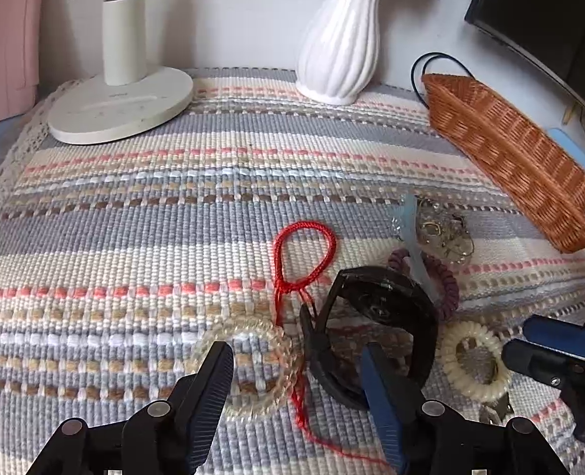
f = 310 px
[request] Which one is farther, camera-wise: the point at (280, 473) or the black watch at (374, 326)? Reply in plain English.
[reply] The black watch at (374, 326), I'd say.
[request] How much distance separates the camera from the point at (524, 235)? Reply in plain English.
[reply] It's roughly 26 cm from the lens.
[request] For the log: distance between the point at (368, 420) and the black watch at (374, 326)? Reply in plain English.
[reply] About 5 cm.
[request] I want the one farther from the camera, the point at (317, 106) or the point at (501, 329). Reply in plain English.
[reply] My answer is the point at (317, 106).
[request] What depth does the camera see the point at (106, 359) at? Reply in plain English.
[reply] It's about 12 cm away.
